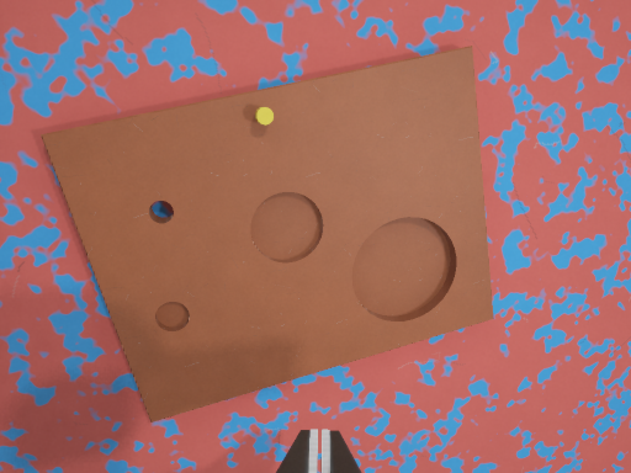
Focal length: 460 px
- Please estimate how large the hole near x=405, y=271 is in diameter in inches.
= 1.6
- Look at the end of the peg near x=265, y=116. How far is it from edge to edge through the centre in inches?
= 0.2
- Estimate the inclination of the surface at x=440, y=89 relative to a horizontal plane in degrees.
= 0
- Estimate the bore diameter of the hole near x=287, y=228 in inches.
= 1.0
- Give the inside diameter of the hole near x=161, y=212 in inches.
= 0.3
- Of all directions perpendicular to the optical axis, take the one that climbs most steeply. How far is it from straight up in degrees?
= 70
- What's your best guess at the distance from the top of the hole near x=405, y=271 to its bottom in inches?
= 0.2
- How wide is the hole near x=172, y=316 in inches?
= 0.4
